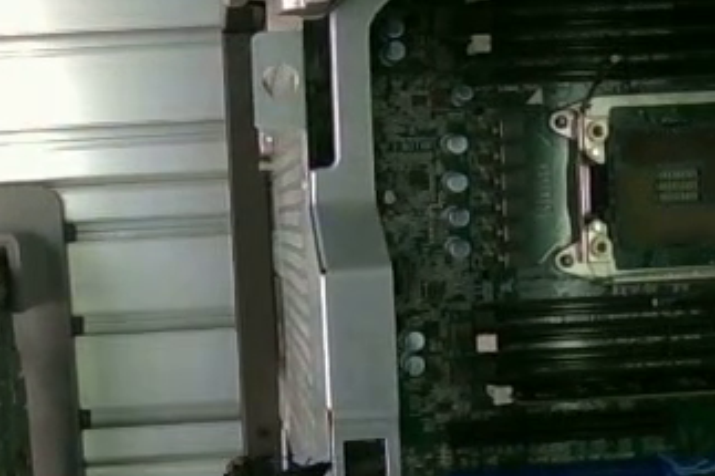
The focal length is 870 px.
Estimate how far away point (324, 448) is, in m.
0.216
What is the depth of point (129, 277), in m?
0.368
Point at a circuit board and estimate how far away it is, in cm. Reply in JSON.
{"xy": [667, 280], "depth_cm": 35.2}
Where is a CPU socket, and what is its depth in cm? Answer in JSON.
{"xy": [671, 171], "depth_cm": 35.0}
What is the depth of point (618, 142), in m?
0.349
